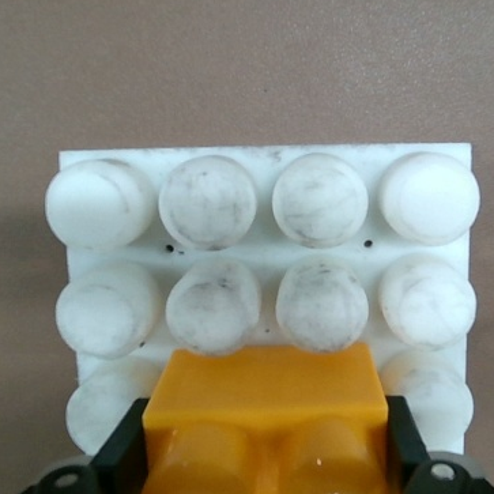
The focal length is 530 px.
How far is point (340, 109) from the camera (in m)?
0.169
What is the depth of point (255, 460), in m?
0.131
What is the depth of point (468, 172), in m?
0.146
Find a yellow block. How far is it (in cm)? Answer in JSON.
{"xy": [260, 430], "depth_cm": 13.3}
